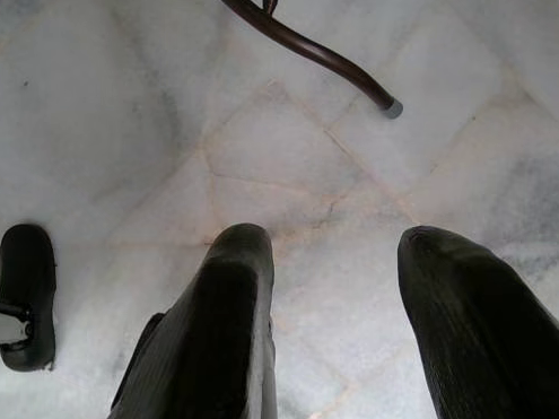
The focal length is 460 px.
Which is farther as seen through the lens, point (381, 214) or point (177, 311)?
point (381, 214)

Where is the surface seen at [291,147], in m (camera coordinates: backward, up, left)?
(-0.655, 0.089, -0.018)

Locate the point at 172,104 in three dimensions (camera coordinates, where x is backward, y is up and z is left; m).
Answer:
(-0.646, 0.150, 0.154)

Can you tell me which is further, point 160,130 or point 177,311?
point 160,130

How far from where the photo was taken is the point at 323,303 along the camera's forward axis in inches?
25.35

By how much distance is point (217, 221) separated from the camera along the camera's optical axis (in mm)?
642

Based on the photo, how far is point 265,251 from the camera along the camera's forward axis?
0.084m

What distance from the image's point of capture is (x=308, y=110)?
0.657 m

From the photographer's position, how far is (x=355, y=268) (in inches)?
25.57

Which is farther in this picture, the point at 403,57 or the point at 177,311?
the point at 403,57

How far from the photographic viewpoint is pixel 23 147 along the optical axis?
0.634 metres

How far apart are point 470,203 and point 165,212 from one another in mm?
439

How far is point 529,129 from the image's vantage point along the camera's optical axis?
676mm

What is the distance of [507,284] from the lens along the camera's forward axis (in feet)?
0.224

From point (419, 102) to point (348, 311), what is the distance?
319 millimetres

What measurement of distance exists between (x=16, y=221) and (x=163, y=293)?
0.229 m

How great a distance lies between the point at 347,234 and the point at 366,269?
0.057 meters

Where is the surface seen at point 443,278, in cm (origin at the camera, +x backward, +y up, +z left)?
(-7.4, -1.1, -2.6)

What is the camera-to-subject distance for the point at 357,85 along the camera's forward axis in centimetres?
59.7

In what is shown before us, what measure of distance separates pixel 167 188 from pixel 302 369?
0.318 metres

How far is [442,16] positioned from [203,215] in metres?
0.454
